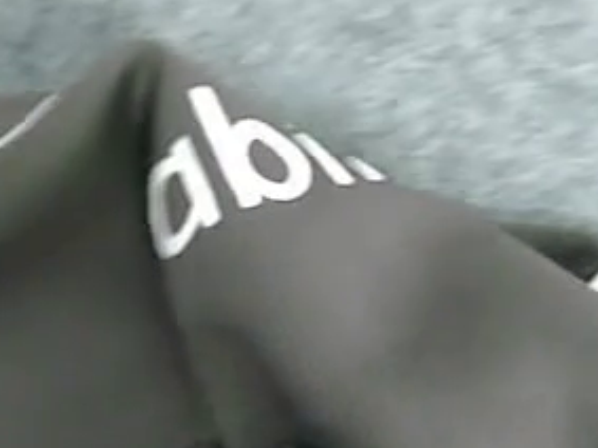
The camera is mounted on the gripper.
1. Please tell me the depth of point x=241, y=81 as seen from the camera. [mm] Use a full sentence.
From where the picture was taken, point x=241, y=81 is about 188 millimeters away.
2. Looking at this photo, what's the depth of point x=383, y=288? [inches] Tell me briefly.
Point x=383, y=288 lies at roughly 5.5 inches from the camera.
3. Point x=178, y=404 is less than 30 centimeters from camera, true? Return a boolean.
True
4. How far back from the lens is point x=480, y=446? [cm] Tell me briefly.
The range from the camera to point x=480, y=446 is 13.5 centimeters.
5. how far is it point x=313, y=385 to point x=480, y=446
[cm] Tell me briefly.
The 3D distance between point x=313, y=385 and point x=480, y=446 comes to 2.5 centimeters.
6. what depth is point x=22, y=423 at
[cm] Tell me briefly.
The distance from the camera to point x=22, y=423 is 15.5 centimeters.
